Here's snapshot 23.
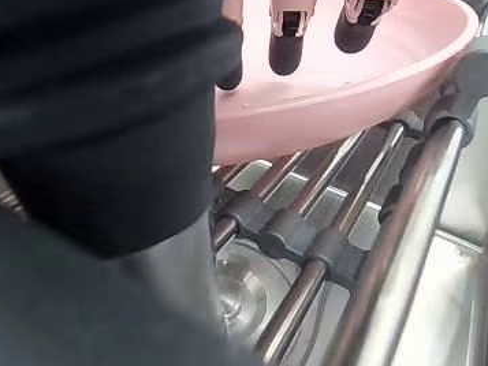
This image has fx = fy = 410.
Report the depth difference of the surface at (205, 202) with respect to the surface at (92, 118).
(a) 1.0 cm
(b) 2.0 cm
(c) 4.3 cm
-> b
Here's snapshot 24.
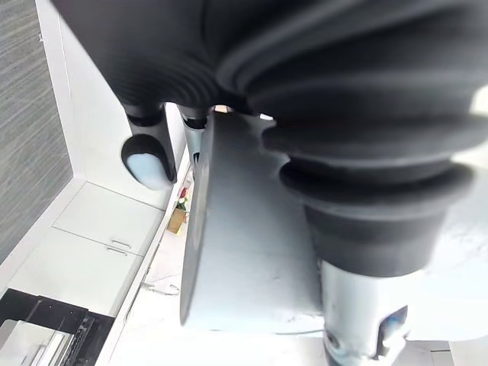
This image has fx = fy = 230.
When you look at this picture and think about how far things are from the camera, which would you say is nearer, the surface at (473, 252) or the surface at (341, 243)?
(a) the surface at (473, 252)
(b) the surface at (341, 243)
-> b
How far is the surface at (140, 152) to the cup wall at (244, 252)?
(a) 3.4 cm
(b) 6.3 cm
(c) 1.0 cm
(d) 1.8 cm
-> b
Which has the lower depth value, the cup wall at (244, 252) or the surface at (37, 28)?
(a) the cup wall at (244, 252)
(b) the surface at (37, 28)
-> a
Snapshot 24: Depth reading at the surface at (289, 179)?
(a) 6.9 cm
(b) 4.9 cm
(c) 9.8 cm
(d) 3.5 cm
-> a
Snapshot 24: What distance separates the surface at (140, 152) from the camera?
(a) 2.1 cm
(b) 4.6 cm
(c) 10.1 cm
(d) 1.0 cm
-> c
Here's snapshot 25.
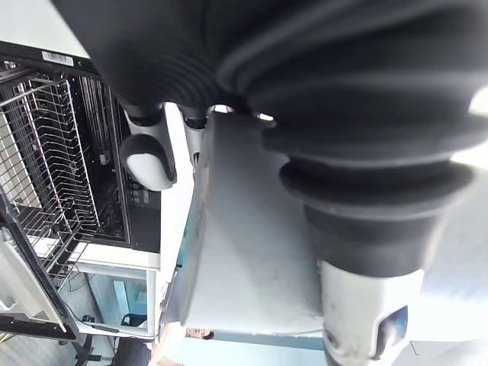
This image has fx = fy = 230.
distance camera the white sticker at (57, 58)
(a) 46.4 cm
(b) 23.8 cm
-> a
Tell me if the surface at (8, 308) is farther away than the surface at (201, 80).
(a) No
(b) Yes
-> b
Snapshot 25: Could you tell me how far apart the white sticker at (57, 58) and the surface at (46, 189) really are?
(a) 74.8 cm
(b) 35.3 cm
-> b
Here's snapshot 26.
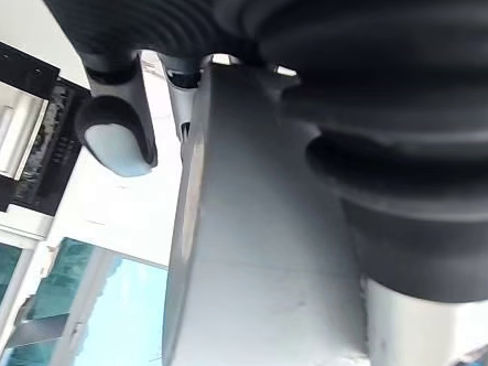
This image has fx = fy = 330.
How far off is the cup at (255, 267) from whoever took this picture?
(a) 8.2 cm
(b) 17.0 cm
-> a
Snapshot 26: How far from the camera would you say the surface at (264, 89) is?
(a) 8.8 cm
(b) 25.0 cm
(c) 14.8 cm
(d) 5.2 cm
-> a
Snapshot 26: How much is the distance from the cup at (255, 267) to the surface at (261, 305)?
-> 1.0 cm
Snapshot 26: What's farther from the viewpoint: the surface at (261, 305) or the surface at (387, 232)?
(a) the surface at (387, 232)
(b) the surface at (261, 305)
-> b
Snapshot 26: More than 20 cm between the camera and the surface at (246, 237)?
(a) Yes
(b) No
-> b
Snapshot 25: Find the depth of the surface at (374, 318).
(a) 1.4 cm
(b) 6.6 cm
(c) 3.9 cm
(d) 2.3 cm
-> b
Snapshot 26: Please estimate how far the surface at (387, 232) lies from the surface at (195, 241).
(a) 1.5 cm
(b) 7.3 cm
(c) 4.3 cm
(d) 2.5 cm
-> c
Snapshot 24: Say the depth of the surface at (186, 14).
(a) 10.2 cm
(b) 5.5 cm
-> b
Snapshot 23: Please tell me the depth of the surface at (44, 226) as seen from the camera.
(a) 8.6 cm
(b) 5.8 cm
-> b
